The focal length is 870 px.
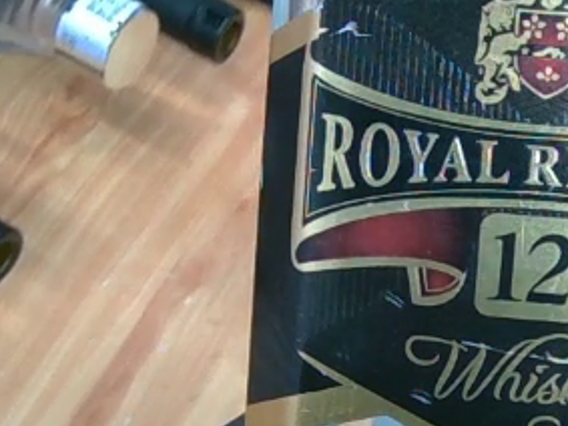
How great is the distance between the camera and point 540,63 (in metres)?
0.092

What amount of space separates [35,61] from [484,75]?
47.1cm

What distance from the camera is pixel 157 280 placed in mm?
468

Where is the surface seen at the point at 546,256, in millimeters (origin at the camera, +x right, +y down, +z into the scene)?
(28, 4, 89)

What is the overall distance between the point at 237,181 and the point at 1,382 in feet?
0.516

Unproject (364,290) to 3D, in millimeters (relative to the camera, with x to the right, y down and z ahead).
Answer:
(9, 8, 96)

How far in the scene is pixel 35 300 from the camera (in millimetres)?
459

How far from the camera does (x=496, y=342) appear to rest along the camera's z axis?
9.0 cm

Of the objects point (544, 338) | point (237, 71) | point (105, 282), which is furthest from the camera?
point (237, 71)

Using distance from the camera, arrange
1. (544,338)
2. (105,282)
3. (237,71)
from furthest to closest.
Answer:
(237,71) > (105,282) > (544,338)

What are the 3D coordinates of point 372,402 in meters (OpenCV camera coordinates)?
(0.010, 0.021, 0.094)

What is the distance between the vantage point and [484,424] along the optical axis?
0.089 meters

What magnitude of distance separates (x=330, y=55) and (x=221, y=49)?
1.163ft

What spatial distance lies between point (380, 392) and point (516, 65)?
1.51 inches

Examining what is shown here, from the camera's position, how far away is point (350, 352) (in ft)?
0.314

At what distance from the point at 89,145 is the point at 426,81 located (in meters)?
0.429

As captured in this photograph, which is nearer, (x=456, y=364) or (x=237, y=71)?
(x=456, y=364)

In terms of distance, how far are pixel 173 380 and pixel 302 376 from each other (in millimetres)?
352

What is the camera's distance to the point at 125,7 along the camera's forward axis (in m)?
0.349

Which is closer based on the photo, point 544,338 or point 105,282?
point 544,338

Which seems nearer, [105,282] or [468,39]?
[468,39]

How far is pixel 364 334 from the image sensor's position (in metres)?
0.095

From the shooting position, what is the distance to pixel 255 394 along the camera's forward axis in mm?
105
